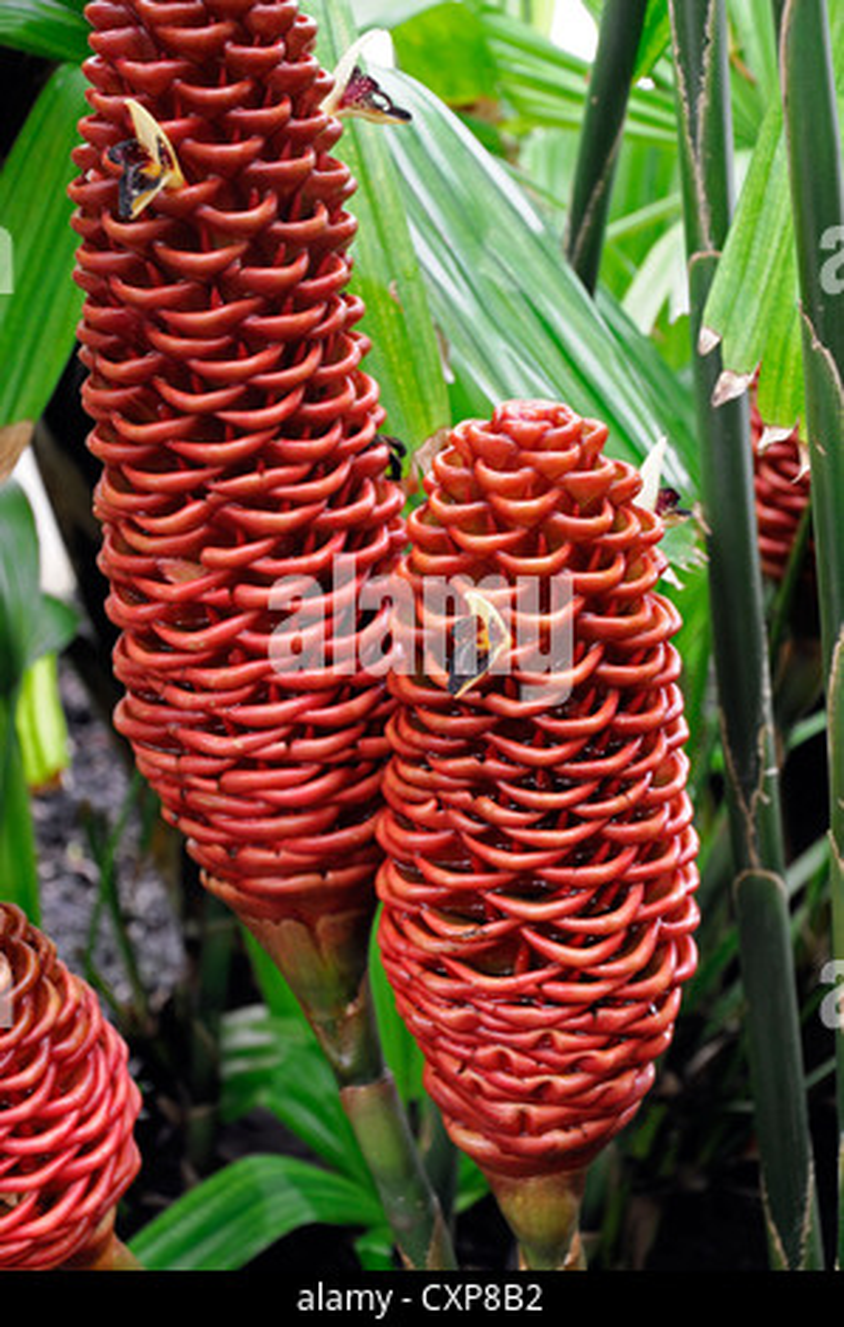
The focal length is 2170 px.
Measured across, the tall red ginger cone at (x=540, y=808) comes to 63 mm.
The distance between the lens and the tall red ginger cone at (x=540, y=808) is 453 mm.
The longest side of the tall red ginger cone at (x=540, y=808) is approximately 183 mm.
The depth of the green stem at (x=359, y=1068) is 558 mm.
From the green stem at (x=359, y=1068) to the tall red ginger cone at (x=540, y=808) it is 134 mm.
